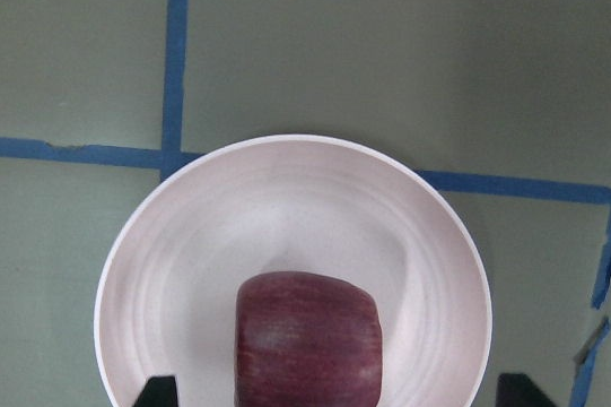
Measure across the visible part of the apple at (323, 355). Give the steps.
True span ≈ 6.0 cm
Opposite edges: (235, 355), (381, 355)
Span in pixels = 381 − 235 = 146 px
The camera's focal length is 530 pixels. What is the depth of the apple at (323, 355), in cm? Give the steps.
Depth = focal length × true span / span in pixels = 530 × 6.0 / 146 = 21.8 cm
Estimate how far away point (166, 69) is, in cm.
26.1
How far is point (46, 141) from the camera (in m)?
0.267
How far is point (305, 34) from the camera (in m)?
0.259
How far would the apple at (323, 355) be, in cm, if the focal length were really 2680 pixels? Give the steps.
Depth = focal length × true span / span in pixels = 2680 × 6.0 / 146 = 110.1 cm
